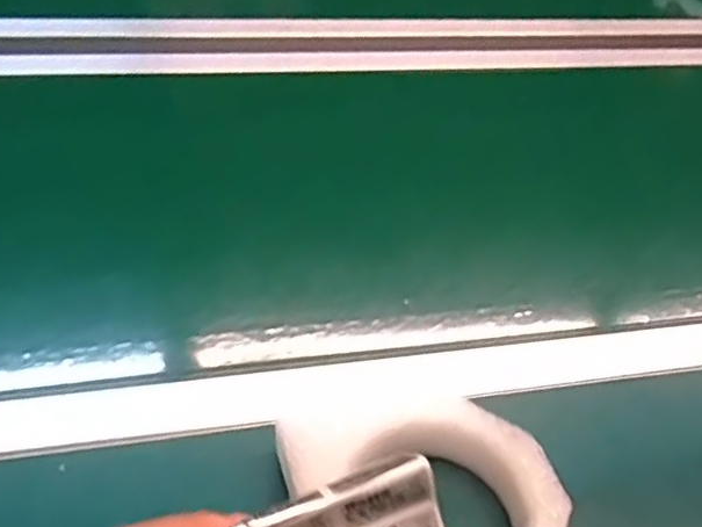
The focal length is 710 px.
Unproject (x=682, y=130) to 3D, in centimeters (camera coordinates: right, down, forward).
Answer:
(63.0, -24.5, 135.3)

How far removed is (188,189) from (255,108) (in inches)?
4.98

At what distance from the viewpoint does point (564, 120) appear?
146.2 cm

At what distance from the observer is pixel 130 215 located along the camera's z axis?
87.0cm

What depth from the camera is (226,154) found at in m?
0.882

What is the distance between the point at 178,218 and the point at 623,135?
0.951 m

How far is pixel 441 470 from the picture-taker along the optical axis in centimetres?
39.8

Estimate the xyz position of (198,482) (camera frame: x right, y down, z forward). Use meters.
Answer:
(-0.086, 0.124, 0.391)

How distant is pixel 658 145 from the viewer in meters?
1.410

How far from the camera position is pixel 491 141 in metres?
1.554

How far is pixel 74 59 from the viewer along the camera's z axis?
31.50 inches

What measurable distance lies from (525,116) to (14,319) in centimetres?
104.3

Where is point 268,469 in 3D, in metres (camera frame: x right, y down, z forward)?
(-0.046, 0.117, 0.391)

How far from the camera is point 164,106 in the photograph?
829 mm

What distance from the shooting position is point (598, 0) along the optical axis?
1.283 meters
